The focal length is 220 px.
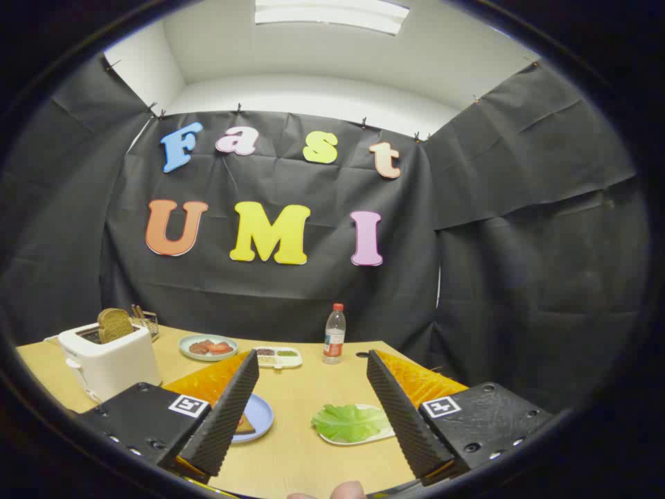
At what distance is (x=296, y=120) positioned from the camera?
110.8 centimetres

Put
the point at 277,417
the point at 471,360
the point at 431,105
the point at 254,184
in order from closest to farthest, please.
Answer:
the point at 277,417, the point at 471,360, the point at 254,184, the point at 431,105

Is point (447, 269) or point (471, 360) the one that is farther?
point (447, 269)

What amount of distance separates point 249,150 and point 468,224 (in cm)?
120.2

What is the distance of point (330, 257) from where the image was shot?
1.05 metres

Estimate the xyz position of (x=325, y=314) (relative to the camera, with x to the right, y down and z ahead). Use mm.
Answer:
(-29, 351, 1004)

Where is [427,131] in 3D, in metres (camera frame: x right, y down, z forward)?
(0.711, -0.997, 1.307)

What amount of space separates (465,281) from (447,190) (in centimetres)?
57.0

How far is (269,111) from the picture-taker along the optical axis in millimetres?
1071

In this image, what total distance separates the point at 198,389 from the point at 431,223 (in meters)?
1.27

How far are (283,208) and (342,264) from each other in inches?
16.33

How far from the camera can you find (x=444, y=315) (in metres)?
1.01

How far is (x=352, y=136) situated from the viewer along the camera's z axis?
3.856ft

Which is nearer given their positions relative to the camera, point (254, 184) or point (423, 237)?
point (254, 184)

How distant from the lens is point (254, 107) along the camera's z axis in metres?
1.07

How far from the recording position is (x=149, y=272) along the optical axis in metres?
0.80

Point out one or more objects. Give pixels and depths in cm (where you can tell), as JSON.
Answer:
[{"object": "blue plate", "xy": [260, 415], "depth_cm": 28.8}, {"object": "tray", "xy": [385, 434]}, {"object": "toaster", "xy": [112, 360]}, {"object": "greens", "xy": [350, 421]}, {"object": "bench", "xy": [301, 444]}, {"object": "bread slice", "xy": [114, 323]}]

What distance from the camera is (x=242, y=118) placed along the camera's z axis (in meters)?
1.04
